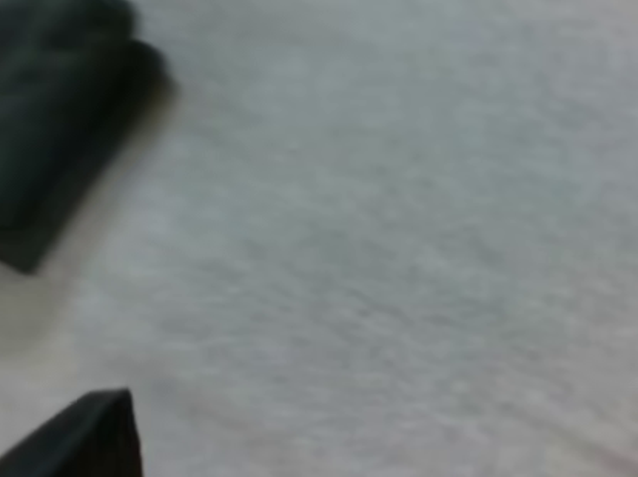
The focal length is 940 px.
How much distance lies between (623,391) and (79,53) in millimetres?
346

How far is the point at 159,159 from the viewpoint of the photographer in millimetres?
550

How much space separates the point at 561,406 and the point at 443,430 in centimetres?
5.3

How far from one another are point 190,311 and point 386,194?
0.119 meters

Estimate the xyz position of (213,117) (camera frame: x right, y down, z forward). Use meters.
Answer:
(-0.061, -0.070, 0.549)

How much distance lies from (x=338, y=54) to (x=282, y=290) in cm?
14.5

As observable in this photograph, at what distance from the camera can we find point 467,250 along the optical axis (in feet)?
1.472

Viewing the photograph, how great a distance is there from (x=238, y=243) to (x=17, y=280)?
13.8cm

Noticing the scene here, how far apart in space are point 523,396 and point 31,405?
261mm

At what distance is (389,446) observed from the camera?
1.382 feet

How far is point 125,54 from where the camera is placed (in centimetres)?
55.6

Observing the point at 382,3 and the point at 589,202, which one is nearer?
the point at 589,202

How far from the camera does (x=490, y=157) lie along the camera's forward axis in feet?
1.529

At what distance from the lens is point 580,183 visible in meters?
0.440

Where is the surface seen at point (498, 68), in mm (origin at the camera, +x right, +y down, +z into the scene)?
(94, -89, 488)

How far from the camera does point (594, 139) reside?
1.469ft

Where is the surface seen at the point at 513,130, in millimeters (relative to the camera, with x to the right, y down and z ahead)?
(98, -55, 468)

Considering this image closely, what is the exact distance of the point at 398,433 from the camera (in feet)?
1.386

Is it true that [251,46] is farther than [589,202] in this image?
Yes

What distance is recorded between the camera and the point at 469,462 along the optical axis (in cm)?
40.4
